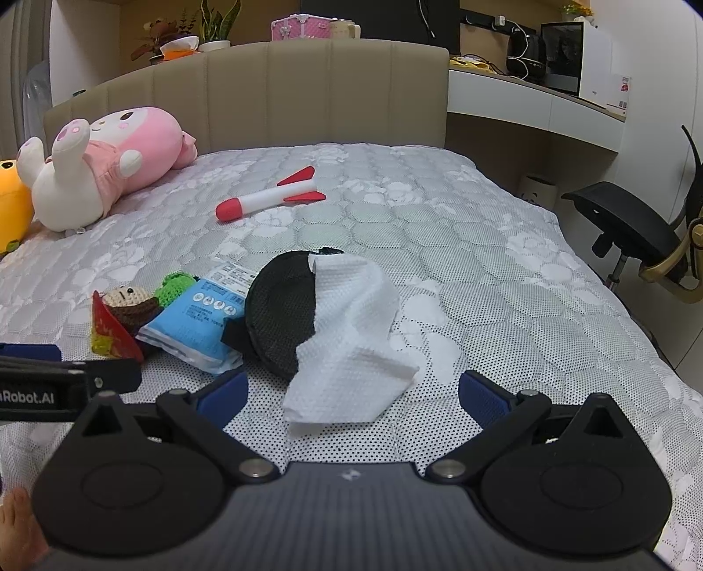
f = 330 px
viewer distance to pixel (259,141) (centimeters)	83.1
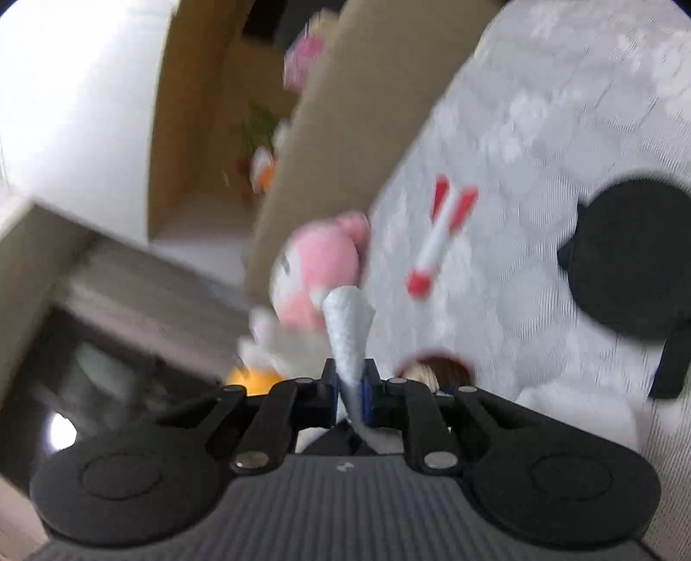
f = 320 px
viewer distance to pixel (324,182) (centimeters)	91.7
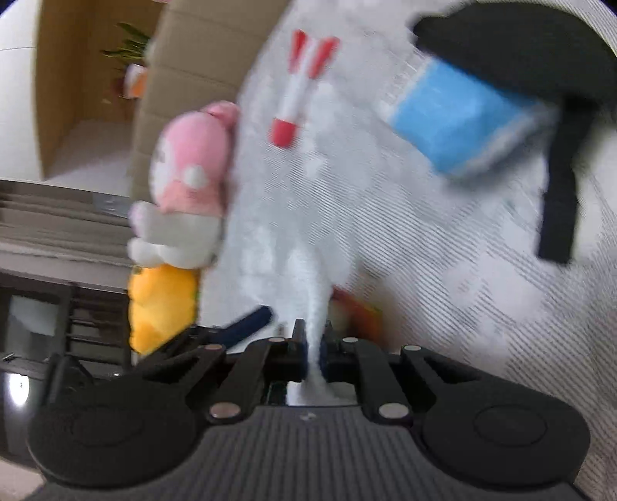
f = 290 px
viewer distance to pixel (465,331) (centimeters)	13.7
